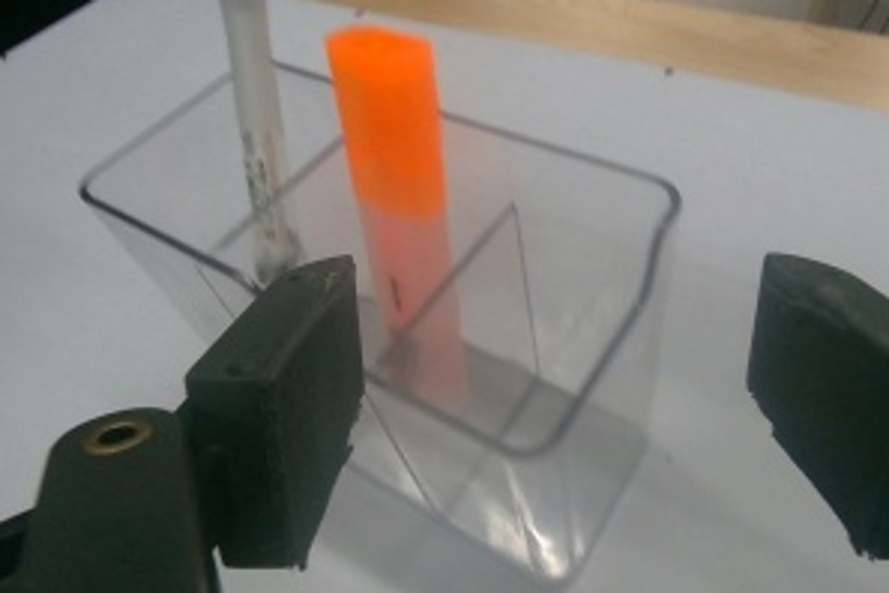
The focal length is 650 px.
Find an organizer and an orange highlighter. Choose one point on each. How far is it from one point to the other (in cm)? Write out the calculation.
Organizer: pixel (531, 387), depth ≈ 19.6 cm
Orange highlighter: pixel (381, 58), depth ≈ 14.4 cm
Difference across the image ≈ 8.7 cm
Depth difference = 19.6 − 14.4 = 5.2 cm
Total distance = √(difference across the image² + depth difference²) = √(8.7² + 5.2²) = 10.1 cm
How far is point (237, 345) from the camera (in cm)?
7.5
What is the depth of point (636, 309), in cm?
12.7
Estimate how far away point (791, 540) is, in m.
0.183
